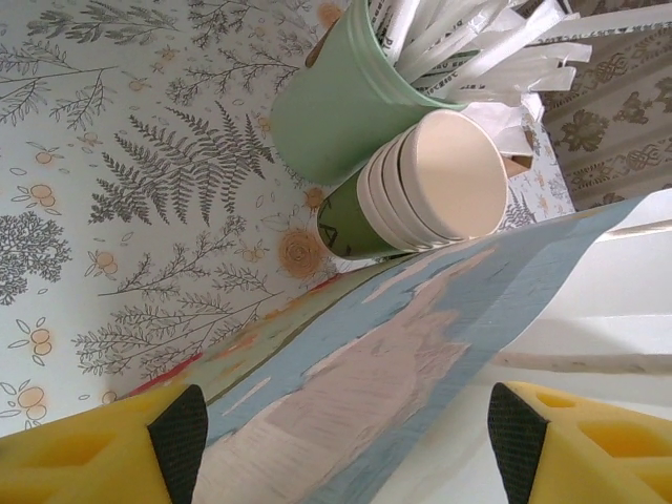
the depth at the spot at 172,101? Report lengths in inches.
13.2 in
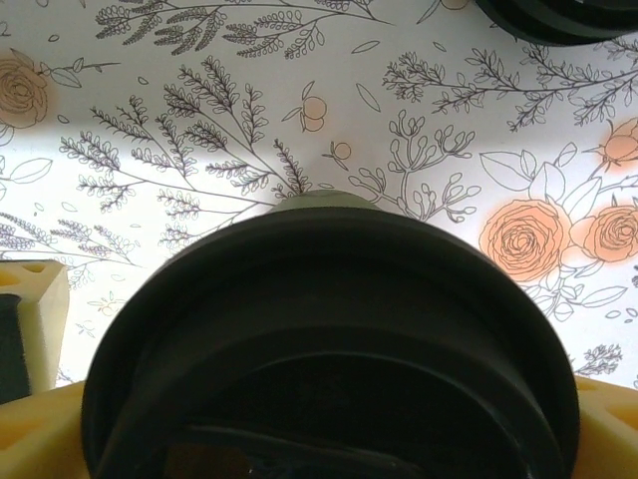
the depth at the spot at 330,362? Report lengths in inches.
2.5 in
